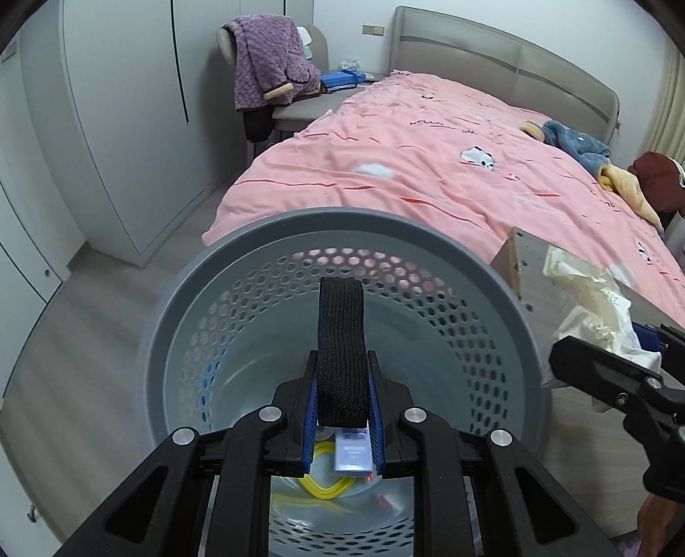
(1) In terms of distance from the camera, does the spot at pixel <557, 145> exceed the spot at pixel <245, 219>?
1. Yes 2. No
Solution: 1.
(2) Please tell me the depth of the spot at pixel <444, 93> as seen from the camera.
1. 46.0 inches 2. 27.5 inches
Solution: 1.
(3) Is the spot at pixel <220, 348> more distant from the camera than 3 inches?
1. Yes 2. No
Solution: 1.
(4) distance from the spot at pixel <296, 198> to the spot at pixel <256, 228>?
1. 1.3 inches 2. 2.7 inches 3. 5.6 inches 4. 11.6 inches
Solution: 4.
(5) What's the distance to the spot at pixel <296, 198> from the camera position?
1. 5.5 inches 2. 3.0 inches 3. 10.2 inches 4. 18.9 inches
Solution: 4.
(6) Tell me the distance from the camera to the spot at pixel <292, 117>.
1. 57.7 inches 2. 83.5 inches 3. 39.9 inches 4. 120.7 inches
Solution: 3.
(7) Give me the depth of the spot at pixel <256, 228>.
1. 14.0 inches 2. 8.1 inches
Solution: 2.
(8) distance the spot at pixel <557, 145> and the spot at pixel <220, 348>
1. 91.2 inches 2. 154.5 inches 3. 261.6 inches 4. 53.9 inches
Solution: 4.
